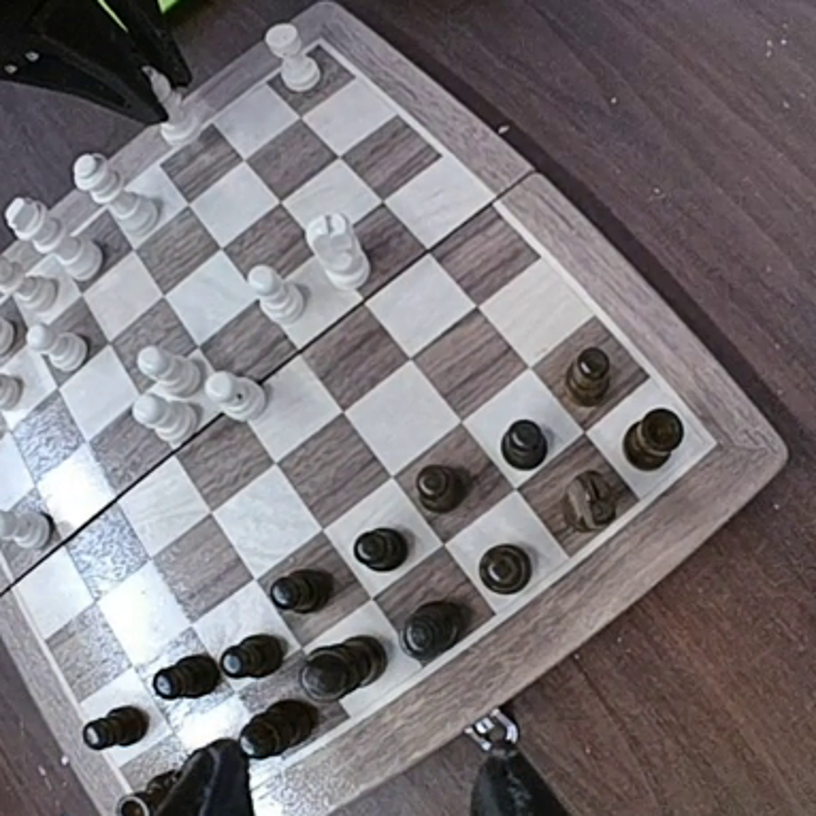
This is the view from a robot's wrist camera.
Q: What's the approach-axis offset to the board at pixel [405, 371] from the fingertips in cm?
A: Roughly 17.5 cm.
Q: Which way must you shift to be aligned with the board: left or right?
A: Should be right.
